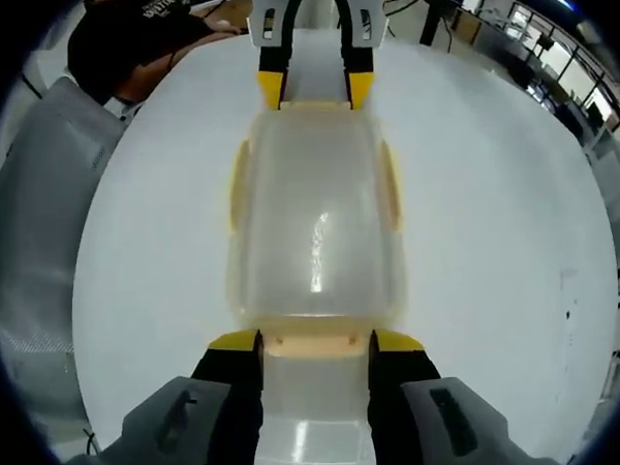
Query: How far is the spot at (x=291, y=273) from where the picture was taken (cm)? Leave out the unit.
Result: 12.9
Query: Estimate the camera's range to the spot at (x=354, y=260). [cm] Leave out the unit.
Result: 13.0
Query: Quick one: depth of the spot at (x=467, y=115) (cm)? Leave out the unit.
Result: 19.1
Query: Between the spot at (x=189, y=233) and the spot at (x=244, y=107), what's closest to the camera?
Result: spot at (x=189, y=233)
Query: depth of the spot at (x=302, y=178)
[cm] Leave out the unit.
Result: 14.8
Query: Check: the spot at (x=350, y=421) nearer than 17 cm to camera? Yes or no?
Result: yes
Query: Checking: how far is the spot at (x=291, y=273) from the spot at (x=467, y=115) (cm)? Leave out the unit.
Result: 27.7
